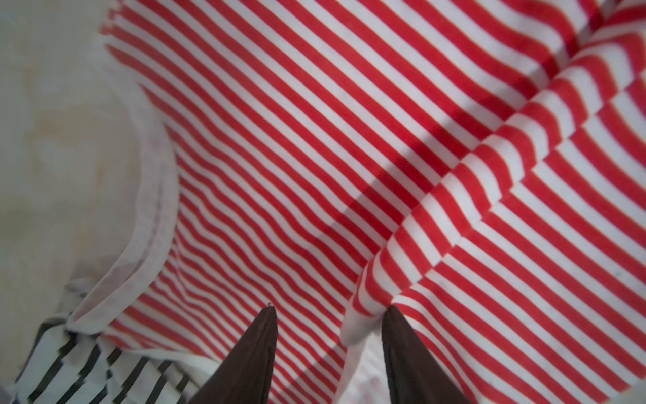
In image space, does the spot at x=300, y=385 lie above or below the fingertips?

below

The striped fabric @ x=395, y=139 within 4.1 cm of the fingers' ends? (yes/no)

no

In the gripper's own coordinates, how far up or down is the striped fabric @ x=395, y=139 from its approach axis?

6.3 cm up

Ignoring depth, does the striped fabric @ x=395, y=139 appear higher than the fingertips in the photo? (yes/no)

yes

